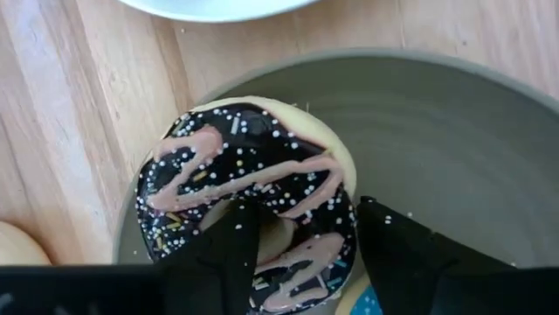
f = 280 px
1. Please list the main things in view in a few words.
Donuts, plates, wooden table, black gripper fingers
2. At what distance from the camera does the chocolate sprinkled donut near 253,197 appear? No need to be exact. Say it as you would aloud.
eighty-eight millimetres
3. Say whether point 148,73 sits closer to the lens than point 323,219 does. (Y/N)
N
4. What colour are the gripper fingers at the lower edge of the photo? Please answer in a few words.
Black
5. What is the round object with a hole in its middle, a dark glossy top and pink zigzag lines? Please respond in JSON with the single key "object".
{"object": "donut"}
6. The grey plate near 454,131 is how far from the camera? No need to be exact. Say it as you would aloud.
one hundred millimetres
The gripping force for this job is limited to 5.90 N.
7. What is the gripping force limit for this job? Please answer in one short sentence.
The gripping force limit is 5.90 N.
